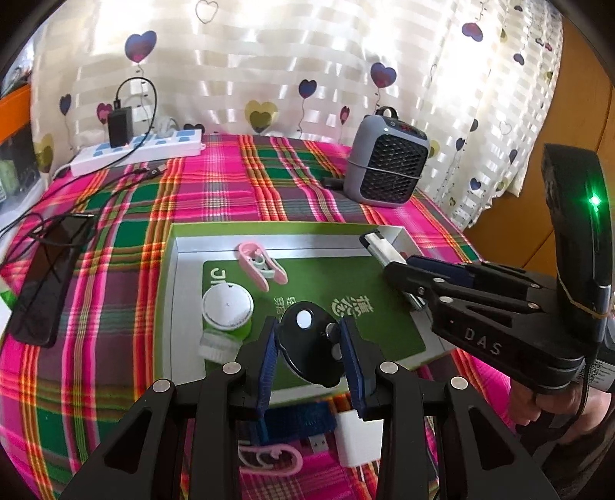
the pink plastic clip @ (261, 266) further than 4 inches from cam
yep
how far the pink plastic clip @ (261, 266) from the surface at (335, 100)
Answer in inches. A rough figure will do.
17 inches
How far apart are the shallow green-and-white cardboard box @ (171, 300) and the white power strip @ (138, 152) in real space, point to point (inches)? A rough figure will do.
11 inches
Depth estimate for the white power strip @ (138, 152), please. Answer in inches. A rough figure will do.
11 inches
Which of the shallow green-and-white cardboard box @ (171, 300) and the white button @ (303, 319) is the camera farther from?
the shallow green-and-white cardboard box
